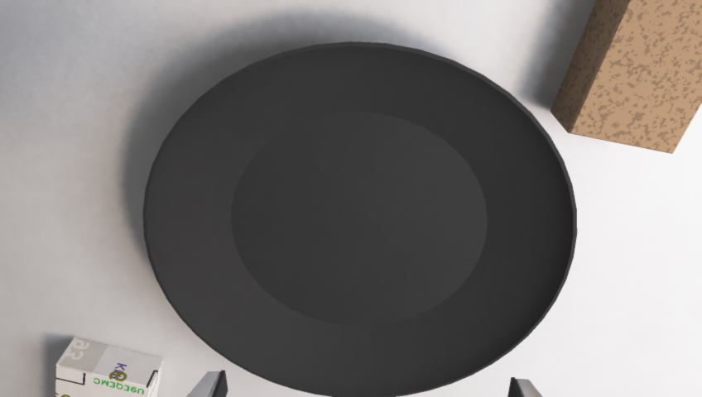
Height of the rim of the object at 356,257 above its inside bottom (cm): 2.4
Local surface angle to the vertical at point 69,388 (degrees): 90
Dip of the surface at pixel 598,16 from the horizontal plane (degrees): 90
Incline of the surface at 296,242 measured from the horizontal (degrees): 0
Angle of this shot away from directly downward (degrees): 30
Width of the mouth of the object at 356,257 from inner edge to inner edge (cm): 22.0
